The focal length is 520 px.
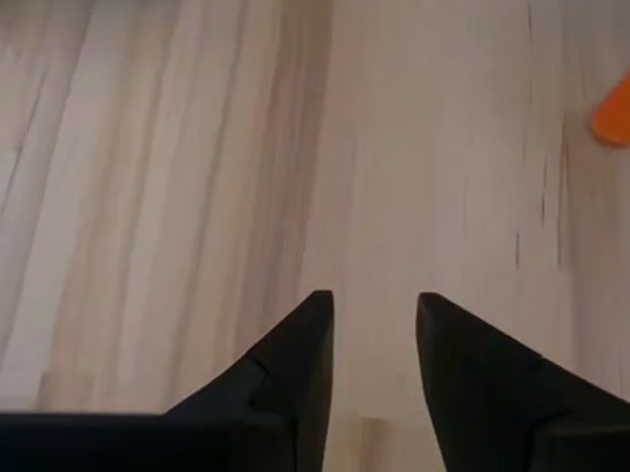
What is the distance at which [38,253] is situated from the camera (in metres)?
0.262

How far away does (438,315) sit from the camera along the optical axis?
0.092 meters

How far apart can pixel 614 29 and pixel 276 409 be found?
0.250 m

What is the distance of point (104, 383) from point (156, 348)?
1.12 inches

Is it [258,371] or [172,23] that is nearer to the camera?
[258,371]

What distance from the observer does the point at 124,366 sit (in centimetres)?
23.5

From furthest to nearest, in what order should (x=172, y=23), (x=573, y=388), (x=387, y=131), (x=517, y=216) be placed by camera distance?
(x=172, y=23) > (x=387, y=131) > (x=517, y=216) > (x=573, y=388)

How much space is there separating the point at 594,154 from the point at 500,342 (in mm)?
172

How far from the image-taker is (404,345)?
0.212m

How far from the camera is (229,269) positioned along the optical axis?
0.237 m

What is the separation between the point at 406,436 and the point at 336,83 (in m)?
0.165

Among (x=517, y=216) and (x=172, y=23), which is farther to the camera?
(x=172, y=23)

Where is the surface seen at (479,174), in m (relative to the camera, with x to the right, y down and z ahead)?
(0.073, -0.027, 0.225)

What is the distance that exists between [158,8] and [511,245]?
0.752 feet

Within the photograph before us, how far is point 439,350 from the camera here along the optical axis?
8.8cm

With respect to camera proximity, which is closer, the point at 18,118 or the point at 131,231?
the point at 131,231

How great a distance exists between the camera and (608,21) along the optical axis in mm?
232

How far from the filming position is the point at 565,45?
0.764 feet

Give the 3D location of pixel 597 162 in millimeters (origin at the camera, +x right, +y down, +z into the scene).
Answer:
(121, -31, 215)

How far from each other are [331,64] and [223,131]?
0.064 m

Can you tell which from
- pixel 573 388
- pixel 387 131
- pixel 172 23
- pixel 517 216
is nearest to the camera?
pixel 573 388

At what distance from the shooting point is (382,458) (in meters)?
0.201

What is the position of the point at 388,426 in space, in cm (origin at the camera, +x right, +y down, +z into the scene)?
(3.0, 7.6, 20.4)
